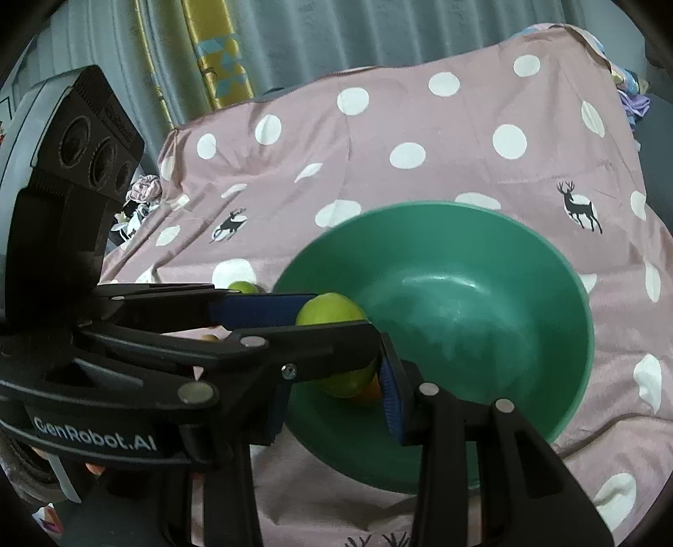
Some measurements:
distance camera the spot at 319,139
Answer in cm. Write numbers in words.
forty-nine centimetres

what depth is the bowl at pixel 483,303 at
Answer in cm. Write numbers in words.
twenty centimetres

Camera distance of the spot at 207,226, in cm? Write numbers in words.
forty-four centimetres

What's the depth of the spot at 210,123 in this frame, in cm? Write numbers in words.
fifty-three centimetres

